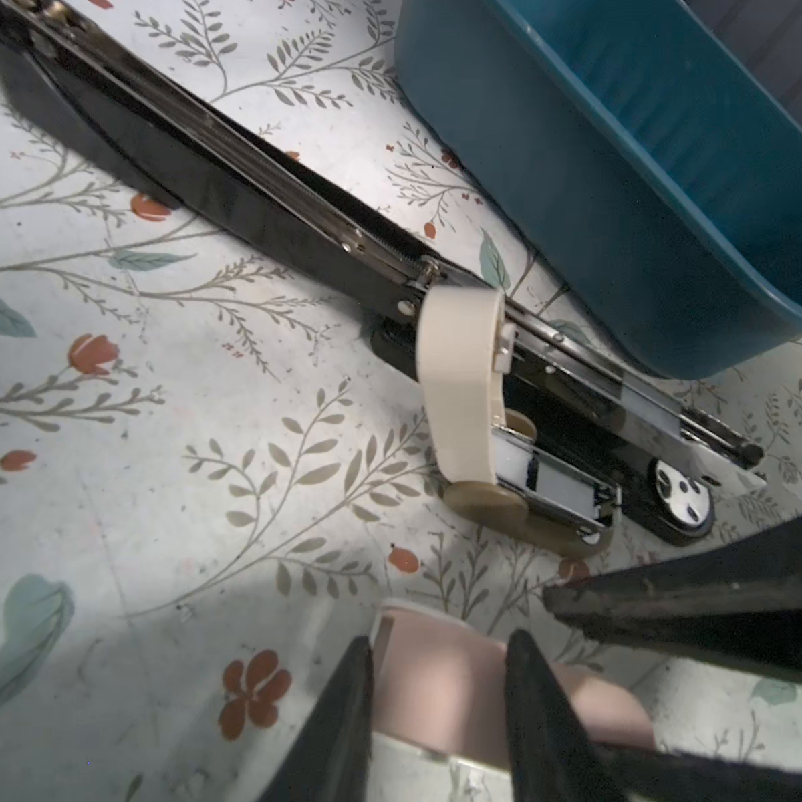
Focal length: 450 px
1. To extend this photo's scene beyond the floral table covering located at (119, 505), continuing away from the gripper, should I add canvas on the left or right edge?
left
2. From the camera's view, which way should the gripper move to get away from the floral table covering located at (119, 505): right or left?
right
